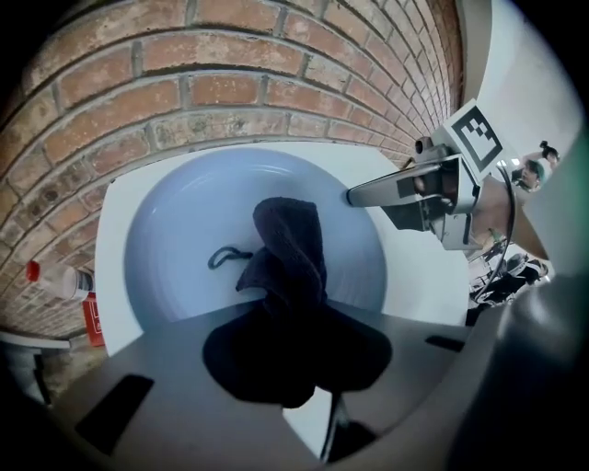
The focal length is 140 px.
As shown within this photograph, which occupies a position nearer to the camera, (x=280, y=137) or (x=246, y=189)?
(x=246, y=189)

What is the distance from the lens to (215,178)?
153mm

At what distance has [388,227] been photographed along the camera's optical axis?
0.747ft

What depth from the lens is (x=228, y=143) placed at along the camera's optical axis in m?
0.215

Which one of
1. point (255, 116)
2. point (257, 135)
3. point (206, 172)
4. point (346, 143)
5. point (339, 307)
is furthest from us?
point (346, 143)

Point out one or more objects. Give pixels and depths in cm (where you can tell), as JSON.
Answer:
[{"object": "plate", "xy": [175, 230], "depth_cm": 11.7}, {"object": "cloth", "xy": [289, 244]}]

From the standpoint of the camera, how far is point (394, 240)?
214 millimetres

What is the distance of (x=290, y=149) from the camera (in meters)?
0.267

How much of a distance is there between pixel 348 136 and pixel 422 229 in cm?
35.5

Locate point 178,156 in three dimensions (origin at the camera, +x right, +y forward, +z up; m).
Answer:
(-0.194, 0.175, 0.127)

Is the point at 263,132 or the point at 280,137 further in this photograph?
the point at 280,137

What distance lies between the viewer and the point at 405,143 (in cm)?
60.3

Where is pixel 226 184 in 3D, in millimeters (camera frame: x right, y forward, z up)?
(-85, 160, 61)

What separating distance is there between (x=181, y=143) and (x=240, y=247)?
0.202m

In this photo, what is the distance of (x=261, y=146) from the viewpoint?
0.244 meters

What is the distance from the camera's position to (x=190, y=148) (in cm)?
18.1

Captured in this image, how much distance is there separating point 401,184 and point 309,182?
0.114 metres

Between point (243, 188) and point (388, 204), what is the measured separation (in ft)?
0.584
